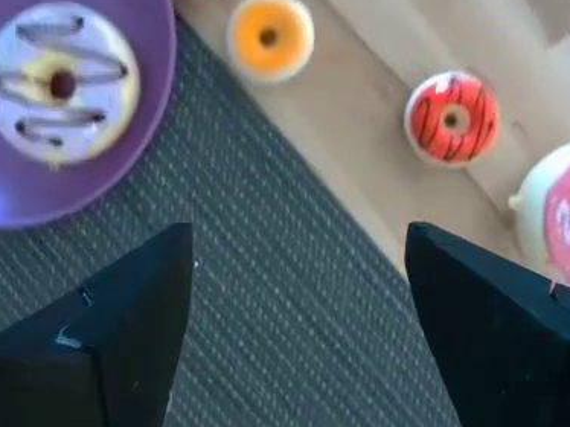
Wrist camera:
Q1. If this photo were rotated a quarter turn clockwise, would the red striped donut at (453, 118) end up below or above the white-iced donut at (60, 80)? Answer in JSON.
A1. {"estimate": "below"}

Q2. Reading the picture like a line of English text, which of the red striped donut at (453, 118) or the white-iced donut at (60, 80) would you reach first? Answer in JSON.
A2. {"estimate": "the white-iced donut"}

